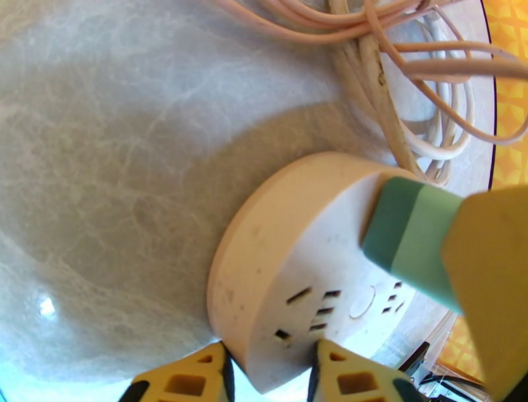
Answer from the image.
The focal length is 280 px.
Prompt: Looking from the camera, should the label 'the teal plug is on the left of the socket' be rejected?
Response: yes

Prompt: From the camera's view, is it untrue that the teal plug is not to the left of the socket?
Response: no

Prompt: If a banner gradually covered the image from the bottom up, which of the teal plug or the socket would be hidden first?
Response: the socket

